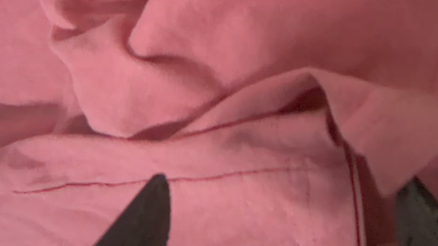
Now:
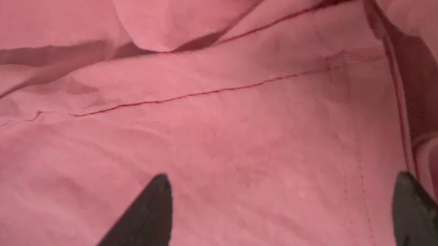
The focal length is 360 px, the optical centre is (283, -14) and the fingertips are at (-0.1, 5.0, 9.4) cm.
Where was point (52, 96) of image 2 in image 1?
out of view
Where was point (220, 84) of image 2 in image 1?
[177, 174]
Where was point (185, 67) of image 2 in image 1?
[141, 156]
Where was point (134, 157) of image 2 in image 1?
[77, 241]
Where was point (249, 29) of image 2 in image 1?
[211, 124]
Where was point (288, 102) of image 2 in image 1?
[246, 199]
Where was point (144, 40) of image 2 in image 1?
[99, 123]
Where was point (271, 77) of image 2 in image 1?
[231, 171]
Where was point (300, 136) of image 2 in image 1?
[257, 237]
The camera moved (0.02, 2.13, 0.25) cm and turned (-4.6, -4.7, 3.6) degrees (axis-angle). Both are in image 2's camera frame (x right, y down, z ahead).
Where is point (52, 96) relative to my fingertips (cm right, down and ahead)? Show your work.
In image 1: out of view, so can't triangulate
Depth ≈ 17.8 cm
Right of the camera ≈ -11.4 cm
Down from the camera ≈ 5.1 cm
From the fingertips = (right, down, depth) - fingertips = (-11.4, 5.1, 17.8) - (-0.1, 5.0, 9.4) = (-11.3, 0.1, 8.4) cm
Between the fingers? no
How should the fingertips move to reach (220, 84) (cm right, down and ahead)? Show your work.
In image 1: (177, 174)
Lens distortion: small, but non-square pixels can throw off triangulation
Depth ≈ 14.5 cm
Right of the camera ≈ -2.5 cm
Down from the camera ≈ 3.7 cm
From the fingertips = (right, down, depth) - fingertips = (-2.5, 3.7, 14.5) - (-0.1, 5.0, 9.4) = (-2.4, -1.3, 5.1) cm
Between the fingers? no
